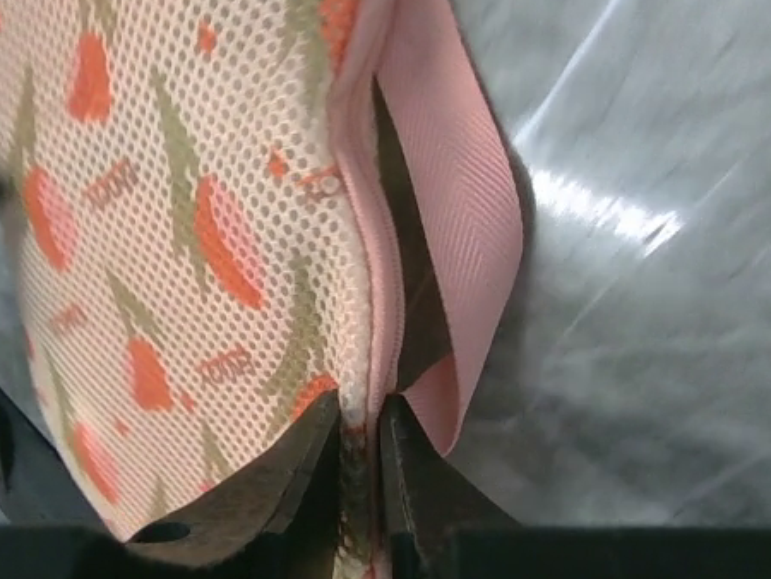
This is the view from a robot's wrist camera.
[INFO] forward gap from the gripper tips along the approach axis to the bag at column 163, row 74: 5.7 cm
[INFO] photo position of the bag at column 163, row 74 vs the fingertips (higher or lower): higher
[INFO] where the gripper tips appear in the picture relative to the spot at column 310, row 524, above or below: above
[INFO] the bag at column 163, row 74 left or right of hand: left
